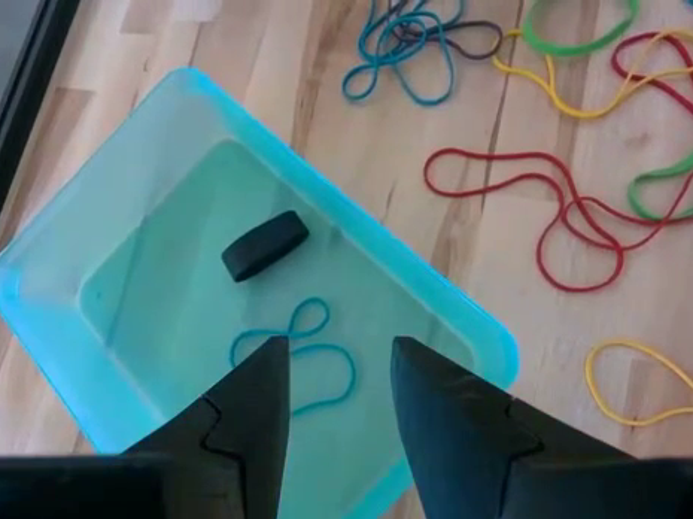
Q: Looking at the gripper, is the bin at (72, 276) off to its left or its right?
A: left
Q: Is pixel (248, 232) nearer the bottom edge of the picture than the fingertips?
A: no
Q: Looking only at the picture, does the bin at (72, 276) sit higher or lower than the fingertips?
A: higher
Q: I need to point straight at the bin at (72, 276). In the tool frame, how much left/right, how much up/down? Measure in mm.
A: 172 mm left, 65 mm down
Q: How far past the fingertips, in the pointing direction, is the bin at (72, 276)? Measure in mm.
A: 225 mm
